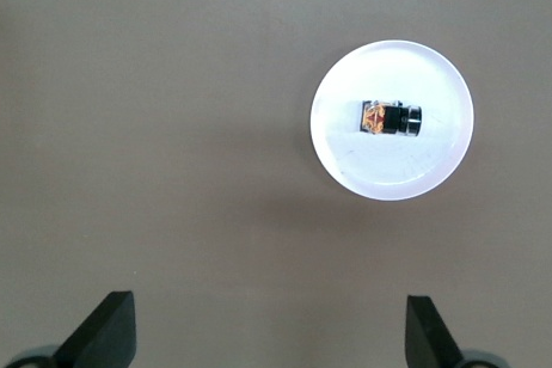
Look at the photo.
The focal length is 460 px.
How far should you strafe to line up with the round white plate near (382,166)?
10.6 cm to the right
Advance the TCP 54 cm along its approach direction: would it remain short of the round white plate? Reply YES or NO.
NO
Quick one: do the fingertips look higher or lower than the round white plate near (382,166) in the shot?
lower
